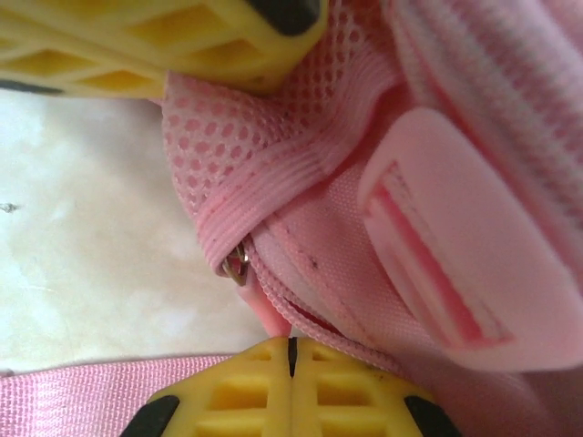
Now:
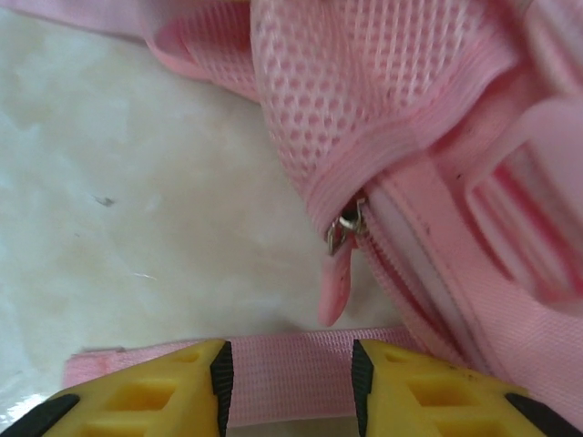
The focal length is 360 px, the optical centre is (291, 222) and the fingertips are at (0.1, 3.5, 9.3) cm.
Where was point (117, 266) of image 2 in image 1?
[13, 278]
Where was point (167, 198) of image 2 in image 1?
[78, 206]
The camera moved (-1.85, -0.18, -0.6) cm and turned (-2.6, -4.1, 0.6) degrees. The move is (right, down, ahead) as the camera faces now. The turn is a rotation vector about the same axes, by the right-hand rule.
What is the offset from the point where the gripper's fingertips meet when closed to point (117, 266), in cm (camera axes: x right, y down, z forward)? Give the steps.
Same point in image 1: (13, 278)
Lens distortion: small
Corrected for the turn = (13, 278) rotated by (2.6, 4.1, -0.6) degrees = (54, 262)
Parallax in x = 54 − 117 = -63 px
Pixels from centre = 54 − 291 = -237 px
Depth = (focal length × move right − pixels from centre × move ahead) ÷ parallax = (360 × (-1.85) − (-237) × (-0.6)) ÷ (-63) = (-666 − 142.2) ÷ (-63) = -808.2 ÷ (-63) = 12.8 cm
Right of the camera = (x − centre x) × depth ÷ focal length = (117 − 291) × 12.8 ÷ 360 = -6.2 cm
Down from the camera = (y − centre y) × depth ÷ focal length = (266 − 222) × 12.8 ÷ 360 = 1.6 cm
Offset = (right, down, depth) − fingertips = (-6.2, 1.6, 12.8) − (0.1, 3.5, 9.3) = (-6.3, -1.9, 3.5) cm
Between the fingers? no
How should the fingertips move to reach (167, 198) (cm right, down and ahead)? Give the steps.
Same point in image 1: (78, 206)
Lens distortion: small
Corrected for the turn = (78, 206) rotated by (2.6, 4.1, -0.6) degrees = (111, 193)
Parallax in x = 111 − 167 = -56 px
Pixels from centre = 111 − 291 = -180 px
Depth = (focal length × move right − pixels from centre × move ahead) ÷ parallax = (360 × (-1.85) − (-180) × (-0.6)) ÷ (-56) = (-666 − 108) ÷ (-56) = -774 ÷ (-56) = 13.8 cm
Right of the camera = (x − centre x) × depth ÷ focal length = (167 − 291) × 13.8 ÷ 360 = -4.8 cm
Down from the camera = (y − centre y) × depth ÷ focal length = (198 − 222) × 13.8 ÷ 360 = -0.9 cm
Offset = (right, down, depth) − fingertips = (-4.8, -0.9, 13.8) − (0.1, 3.5, 9.3) = (-4.9, -4.4, 4.5) cm
Between the fingers? no
